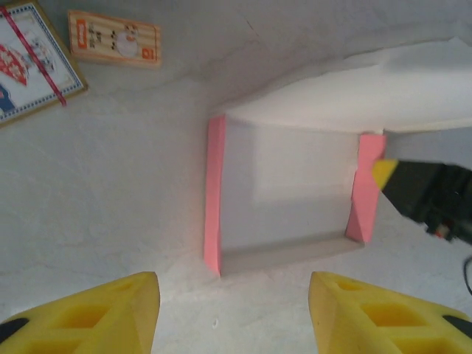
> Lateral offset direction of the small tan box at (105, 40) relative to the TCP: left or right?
left
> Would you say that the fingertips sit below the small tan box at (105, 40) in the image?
yes
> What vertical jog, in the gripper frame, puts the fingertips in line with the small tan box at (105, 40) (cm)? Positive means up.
7.1
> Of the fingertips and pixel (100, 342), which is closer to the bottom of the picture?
pixel (100, 342)
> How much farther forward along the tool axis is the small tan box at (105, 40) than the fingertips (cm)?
14.8
